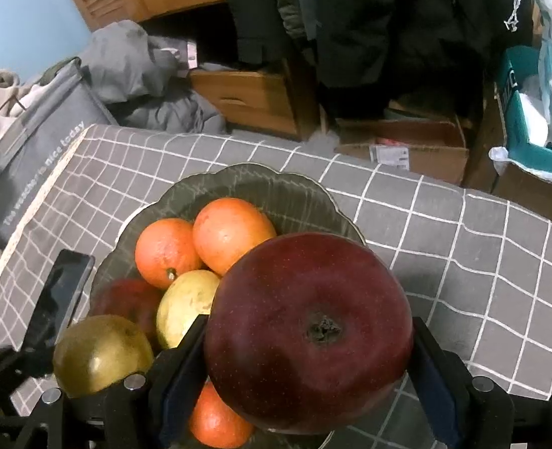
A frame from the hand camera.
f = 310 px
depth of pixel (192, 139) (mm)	346
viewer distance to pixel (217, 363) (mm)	82
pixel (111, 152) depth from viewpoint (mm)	404
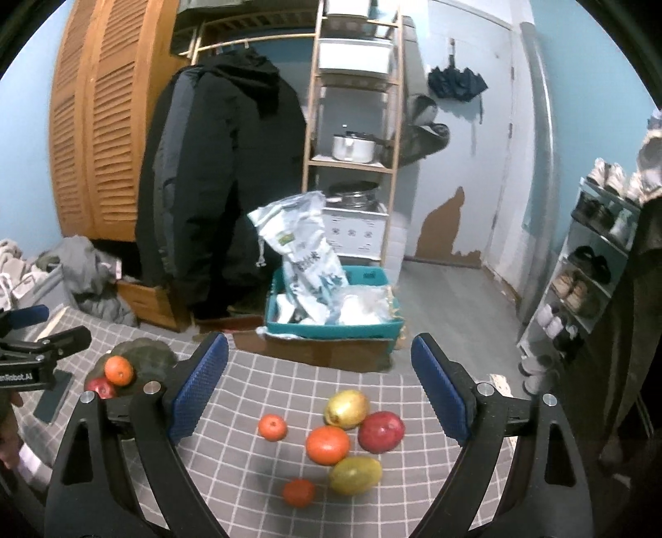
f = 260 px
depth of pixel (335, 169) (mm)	1042
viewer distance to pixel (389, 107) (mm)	889
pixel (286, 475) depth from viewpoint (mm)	286
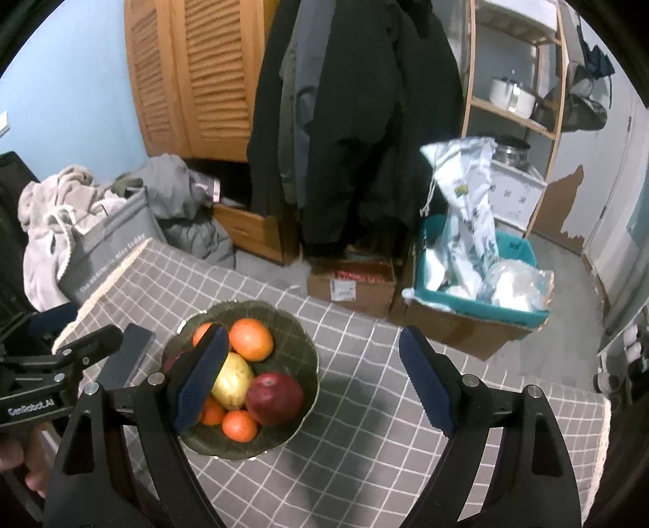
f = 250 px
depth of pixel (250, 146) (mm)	597
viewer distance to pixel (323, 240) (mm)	608
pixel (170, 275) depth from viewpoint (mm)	475
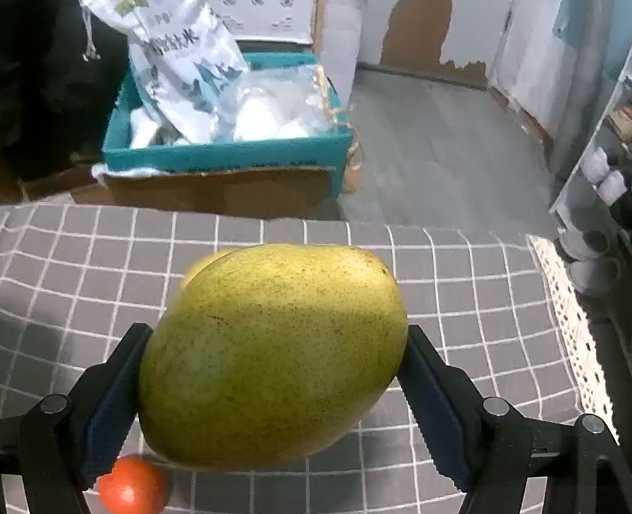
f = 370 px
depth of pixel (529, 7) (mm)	1173
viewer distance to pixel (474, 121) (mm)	1355
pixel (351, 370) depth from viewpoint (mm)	88
